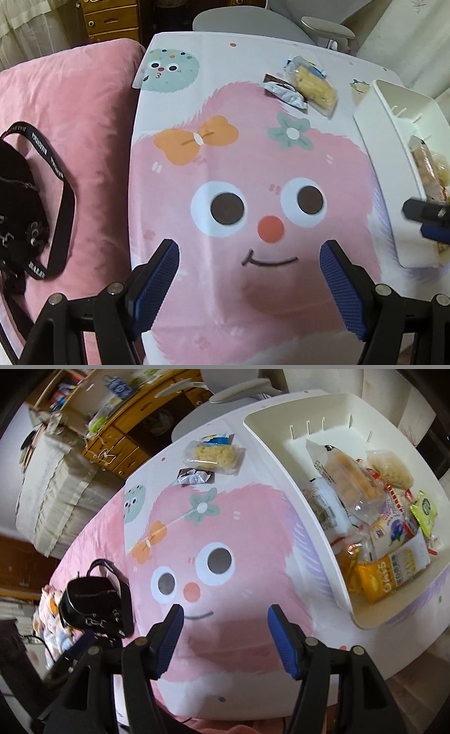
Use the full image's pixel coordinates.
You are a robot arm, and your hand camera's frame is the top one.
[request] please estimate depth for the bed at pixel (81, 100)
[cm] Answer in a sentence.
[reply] The depth of the bed at pixel (81, 100) is 44.3 centimeters.
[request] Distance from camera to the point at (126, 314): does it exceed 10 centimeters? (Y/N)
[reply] N.
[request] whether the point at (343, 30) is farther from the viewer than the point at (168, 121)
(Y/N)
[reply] Y.
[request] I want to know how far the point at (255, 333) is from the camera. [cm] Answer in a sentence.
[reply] Relative to the camera, the point at (255, 333) sits at a depth of 22.2 centimeters.
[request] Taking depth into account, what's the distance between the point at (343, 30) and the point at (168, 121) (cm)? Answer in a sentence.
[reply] The point at (168, 121) lies at a distance from the point at (343, 30) of about 59.0 centimeters.
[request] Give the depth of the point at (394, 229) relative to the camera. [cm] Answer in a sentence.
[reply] The point at (394, 229) has a depth from the camera of 28.0 centimeters.
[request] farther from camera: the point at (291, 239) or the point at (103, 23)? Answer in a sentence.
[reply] Looking at the point at (291, 239) and the point at (103, 23), the one further back is the point at (103, 23).
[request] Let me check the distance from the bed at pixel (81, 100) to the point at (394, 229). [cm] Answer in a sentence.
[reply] Between the bed at pixel (81, 100) and the point at (394, 229), the distance is 68.6 centimeters.
